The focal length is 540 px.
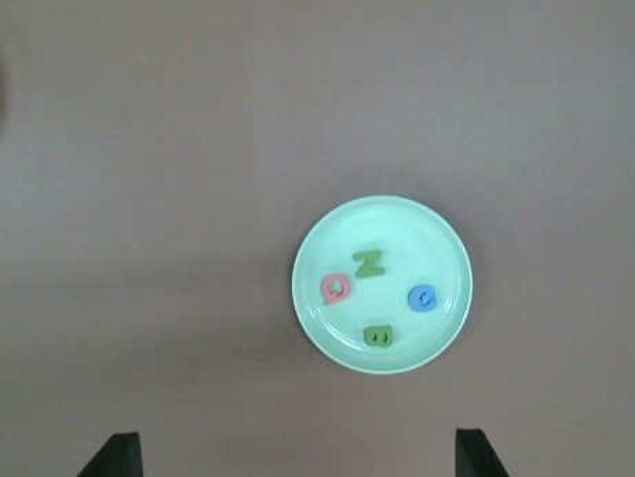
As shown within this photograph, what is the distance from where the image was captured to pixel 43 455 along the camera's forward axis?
2.185 ft

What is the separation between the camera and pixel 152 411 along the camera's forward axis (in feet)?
2.125

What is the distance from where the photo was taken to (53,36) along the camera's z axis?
0.615 meters

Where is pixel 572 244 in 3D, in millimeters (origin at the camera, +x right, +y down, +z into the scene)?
(286, 7, 587)

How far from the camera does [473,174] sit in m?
0.589

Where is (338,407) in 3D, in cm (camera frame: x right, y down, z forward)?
(2.5, 20.0, 62.7)

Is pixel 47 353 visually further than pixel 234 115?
Yes

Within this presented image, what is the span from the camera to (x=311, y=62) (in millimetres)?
593

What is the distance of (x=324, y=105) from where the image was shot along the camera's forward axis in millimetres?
596

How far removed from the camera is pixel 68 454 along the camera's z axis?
2.175ft

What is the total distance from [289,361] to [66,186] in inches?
13.07

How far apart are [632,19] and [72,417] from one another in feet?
2.594

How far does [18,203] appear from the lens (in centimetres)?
63.7

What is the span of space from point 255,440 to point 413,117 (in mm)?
421

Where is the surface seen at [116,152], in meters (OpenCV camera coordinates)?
(-0.232, -0.099, 0.621)

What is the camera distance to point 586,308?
1.941 ft

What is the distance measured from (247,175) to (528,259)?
1.088 feet

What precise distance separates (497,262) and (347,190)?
188 millimetres

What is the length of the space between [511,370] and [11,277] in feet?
1.975

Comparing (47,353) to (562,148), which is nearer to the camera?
(562,148)
